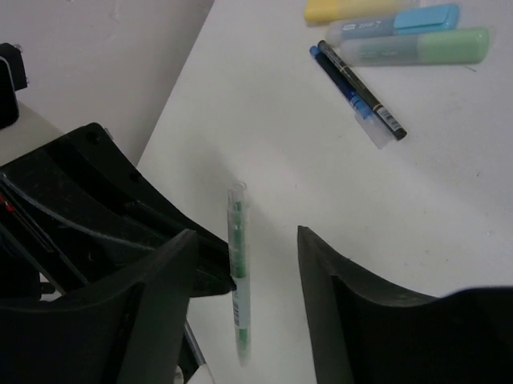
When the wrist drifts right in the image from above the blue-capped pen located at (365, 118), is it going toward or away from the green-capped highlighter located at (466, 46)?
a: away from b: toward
b
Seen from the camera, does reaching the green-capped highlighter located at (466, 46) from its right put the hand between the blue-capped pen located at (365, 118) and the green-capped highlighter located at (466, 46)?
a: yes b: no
b
